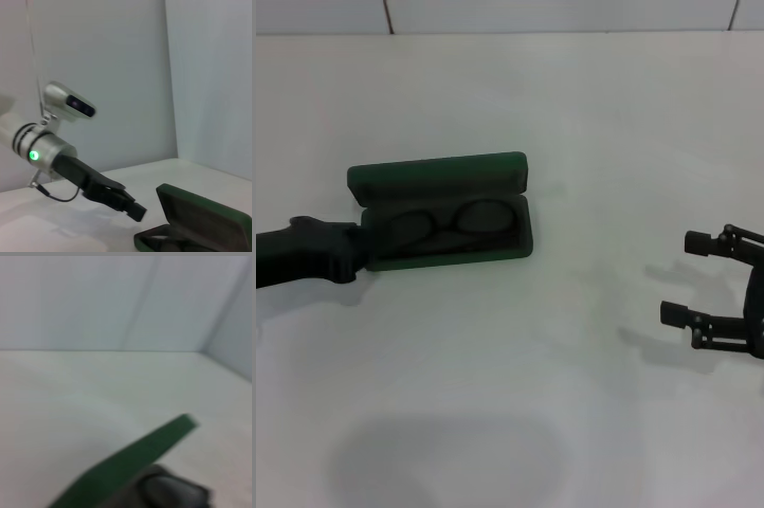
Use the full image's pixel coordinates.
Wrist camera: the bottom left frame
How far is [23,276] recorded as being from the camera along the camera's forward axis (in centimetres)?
38.2

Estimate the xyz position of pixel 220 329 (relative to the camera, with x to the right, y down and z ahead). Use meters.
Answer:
(0.262, -0.145, 0.907)

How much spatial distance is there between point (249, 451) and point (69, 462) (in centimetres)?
29.6

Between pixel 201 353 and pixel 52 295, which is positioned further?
pixel 201 353

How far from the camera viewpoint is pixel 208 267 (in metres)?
0.682

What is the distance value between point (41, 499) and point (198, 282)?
576mm

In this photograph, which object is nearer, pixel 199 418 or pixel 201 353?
pixel 199 418

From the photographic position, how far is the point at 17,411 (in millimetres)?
321

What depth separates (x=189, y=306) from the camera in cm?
71.2

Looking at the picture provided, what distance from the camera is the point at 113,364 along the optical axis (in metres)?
0.546

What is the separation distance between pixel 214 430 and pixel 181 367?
242mm

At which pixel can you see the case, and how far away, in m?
[131,463], 0.195 m

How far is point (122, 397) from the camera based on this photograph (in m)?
0.450

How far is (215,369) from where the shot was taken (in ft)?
2.667

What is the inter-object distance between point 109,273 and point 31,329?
0.476 feet

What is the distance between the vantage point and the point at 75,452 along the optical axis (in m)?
0.303

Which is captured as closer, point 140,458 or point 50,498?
point 140,458

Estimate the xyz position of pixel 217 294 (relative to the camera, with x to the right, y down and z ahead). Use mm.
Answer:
(217, -208, 778)
